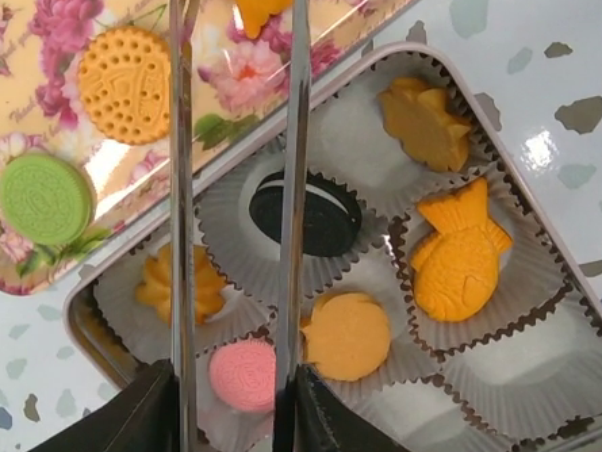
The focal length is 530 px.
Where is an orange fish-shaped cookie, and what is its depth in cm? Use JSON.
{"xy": [457, 263], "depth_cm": 22.2}
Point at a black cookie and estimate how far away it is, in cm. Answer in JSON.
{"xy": [333, 215], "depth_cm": 20.8}
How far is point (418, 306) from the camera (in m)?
0.238
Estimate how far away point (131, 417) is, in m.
0.099
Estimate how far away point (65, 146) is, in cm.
24.9
